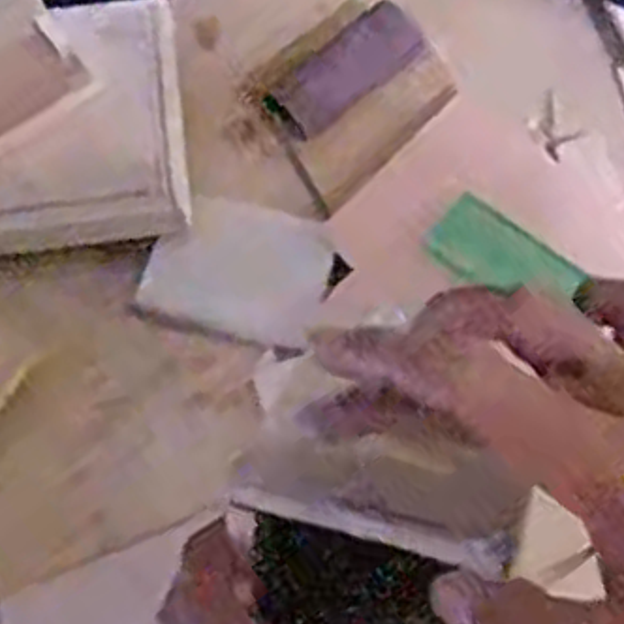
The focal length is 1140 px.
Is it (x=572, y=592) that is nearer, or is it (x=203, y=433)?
(x=572, y=592)

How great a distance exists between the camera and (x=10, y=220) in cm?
67.3

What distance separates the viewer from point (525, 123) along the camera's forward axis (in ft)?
2.345

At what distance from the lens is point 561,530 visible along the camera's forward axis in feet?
1.090

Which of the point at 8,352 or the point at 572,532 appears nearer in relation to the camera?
the point at 572,532

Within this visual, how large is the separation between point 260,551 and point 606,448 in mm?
112

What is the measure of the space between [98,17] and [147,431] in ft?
0.786

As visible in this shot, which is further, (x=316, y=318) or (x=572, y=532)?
(x=316, y=318)

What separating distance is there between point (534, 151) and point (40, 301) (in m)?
0.311

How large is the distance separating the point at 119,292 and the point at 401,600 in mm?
380

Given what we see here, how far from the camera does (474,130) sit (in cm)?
71.0

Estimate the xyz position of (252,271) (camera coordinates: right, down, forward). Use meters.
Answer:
(-0.034, -0.023, 0.683)

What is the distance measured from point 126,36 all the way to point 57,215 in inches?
4.35

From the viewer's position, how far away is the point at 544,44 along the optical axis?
0.729 metres

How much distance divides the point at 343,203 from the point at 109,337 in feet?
0.519

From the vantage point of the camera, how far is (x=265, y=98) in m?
0.731

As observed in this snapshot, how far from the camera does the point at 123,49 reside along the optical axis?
67.8cm

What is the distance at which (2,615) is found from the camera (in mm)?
629

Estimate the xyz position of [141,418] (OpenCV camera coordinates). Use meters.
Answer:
(-0.099, 0.063, 0.673)

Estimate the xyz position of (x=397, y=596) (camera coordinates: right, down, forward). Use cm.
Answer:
(2.6, 8.7, 34.2)

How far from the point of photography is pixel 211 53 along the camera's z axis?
2.457ft
